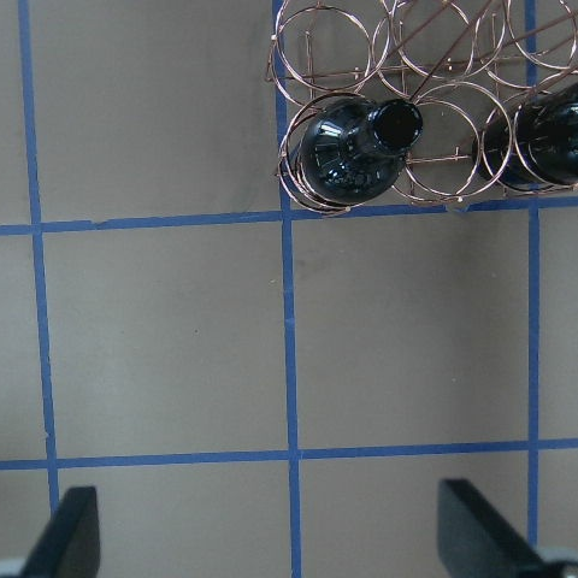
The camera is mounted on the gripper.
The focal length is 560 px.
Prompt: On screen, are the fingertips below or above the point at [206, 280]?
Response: In the image, the fingertips are below the point at [206, 280].

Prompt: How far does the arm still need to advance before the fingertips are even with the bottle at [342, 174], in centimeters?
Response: 21.8 centimeters more.

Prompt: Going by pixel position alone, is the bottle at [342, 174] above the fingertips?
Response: Yes.

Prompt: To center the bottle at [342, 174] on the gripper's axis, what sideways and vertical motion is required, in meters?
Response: Go 0.066 meters right and 0.115 meters up.

